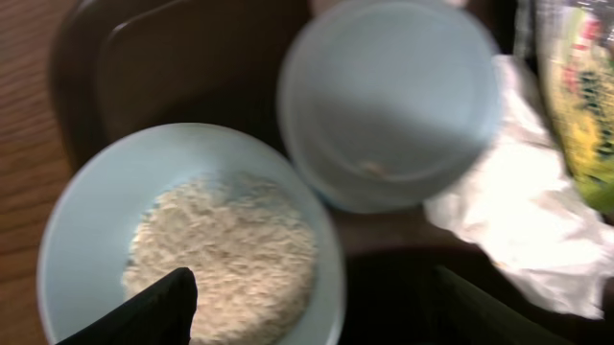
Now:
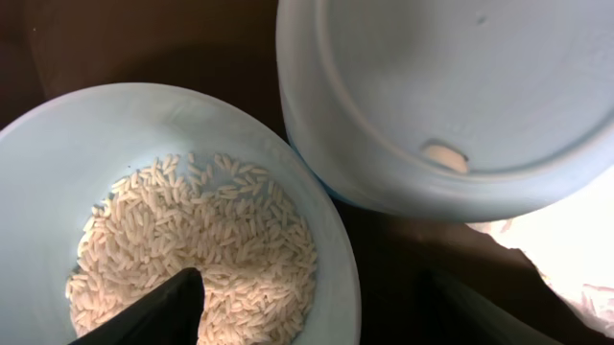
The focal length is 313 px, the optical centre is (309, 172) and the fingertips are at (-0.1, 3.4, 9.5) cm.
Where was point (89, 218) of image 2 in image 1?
[139, 223]
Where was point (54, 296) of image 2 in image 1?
[113, 283]
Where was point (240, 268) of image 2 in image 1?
[256, 260]
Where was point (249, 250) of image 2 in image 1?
[264, 246]
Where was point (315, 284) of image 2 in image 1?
[315, 273]
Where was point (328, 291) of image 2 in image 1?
[324, 280]
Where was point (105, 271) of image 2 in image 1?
[152, 263]
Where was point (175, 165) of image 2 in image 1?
[205, 181]
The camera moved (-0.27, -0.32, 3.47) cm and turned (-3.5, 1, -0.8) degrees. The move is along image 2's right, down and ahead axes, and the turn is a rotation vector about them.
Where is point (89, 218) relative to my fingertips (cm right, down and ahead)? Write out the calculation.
Match in image 1: (139, 223)
Lens distortion: small
Without the rotation = (139, 223) rotated by (3.5, -1, 0.8) degrees = (133, 202)
Disparity in x = 133 - 89 = 44 px
Pixels from centre = 133 - 309 = -176 px
Depth = (focal length * move right - pixels from centre * move ahead) / disparity = (313 * (-0.27) - (-176) * 3.47) / 44 = (-84.51 - (-610.72)) / 44 = 526.21 / 44 = 12.0 cm
Right of the camera = (x - centre x) * depth / focal length = (89 - 309) * 12.0 / 313 = -8.4 cm
Down from the camera = (y - centre y) * depth / focal length = (218 - 172) * 12.0 / 313 = 1.8 cm
From the fingertips = (right, down, depth) - fingertips = (-8.4, 1.8, 12.0) - (-0.1, 3.4, 9.5) = (-8.3, -1.6, 2.5) cm
Is that point where the fingertips would close? no
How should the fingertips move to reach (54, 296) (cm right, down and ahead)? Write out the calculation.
Match in image 1: (113, 283)
Lens distortion: small
Without the rotation = (113, 283) rotated by (3.5, -1, 0.8) degrees = (108, 260)
Disparity in x = 108 - 54 = 54 px
Pixels from centre = 108 - 309 = -201 px
Depth = (focal length * move right - pixels from centre * move ahead) / disparity = (313 * (-0.27) - (-201) * 3.47) / 54 = (-84.51 - (-697.47)) / 54 = 612.96 / 54 = 11.4 cm
Right of the camera: about -9.5 cm
Down from the camera: about 4.5 cm
From the fingertips = (right, down, depth) - fingertips = (-9.5, 4.5, 11.4) - (-0.1, 3.4, 9.5) = (-9.4, 1.1, 1.9) cm
Is that point where the fingertips would close? no
